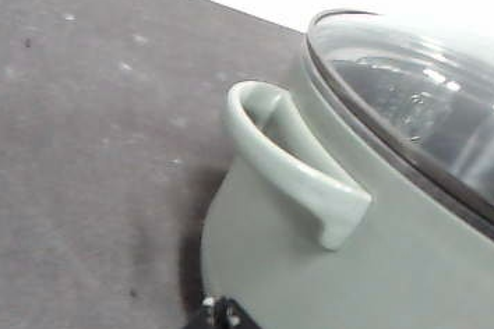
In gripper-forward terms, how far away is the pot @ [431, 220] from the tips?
0.065m.
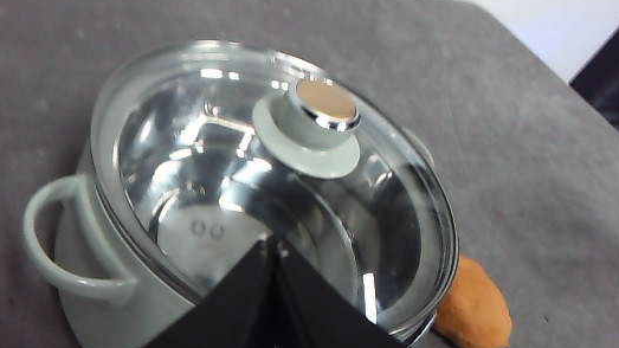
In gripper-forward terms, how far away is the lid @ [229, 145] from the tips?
0.286m.
